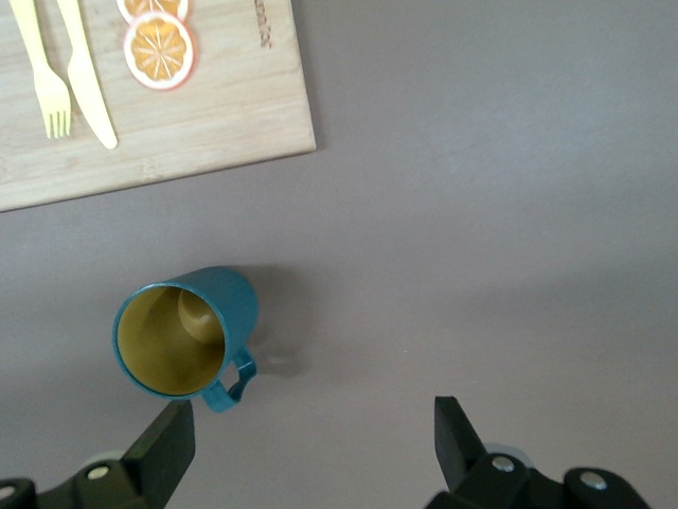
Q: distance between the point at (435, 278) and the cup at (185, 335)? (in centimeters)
22.6
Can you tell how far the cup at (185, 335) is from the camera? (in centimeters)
36.1
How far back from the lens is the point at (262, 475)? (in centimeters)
38.8
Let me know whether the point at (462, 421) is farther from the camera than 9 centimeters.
yes
